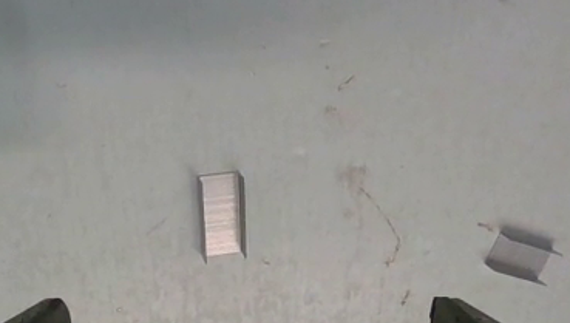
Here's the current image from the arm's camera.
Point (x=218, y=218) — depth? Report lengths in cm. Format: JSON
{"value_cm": 20.1}

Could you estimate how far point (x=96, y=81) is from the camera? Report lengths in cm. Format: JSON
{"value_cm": 17.8}

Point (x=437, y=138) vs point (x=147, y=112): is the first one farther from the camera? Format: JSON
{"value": true}

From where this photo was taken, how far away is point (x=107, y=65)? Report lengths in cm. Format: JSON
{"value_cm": 17.8}

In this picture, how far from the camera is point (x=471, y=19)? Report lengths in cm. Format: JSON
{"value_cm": 20.8}

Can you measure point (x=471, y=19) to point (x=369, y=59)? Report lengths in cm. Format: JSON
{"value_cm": 3.4}

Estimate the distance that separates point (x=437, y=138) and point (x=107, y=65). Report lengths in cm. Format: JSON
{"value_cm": 10.5}

